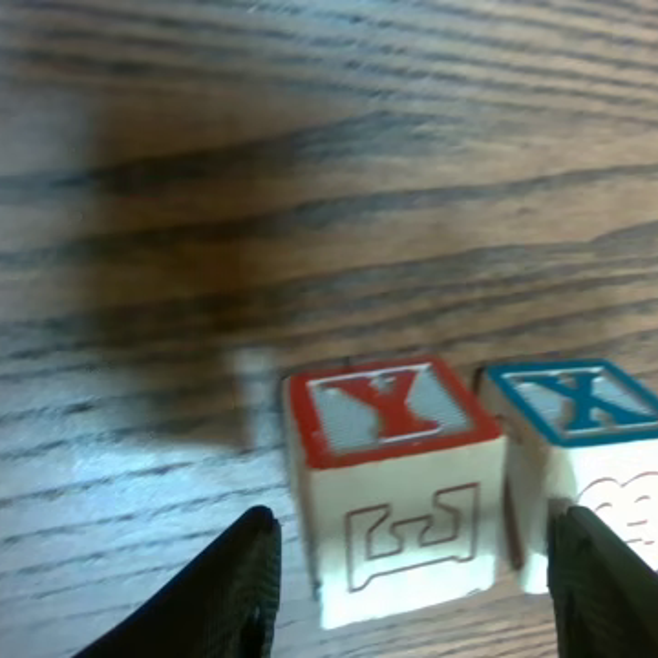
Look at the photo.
Input: Homework: given the wrist camera view, must the robot's hand move up or down to point directly at the block at 393,435?
A. down
B. up
Output: B
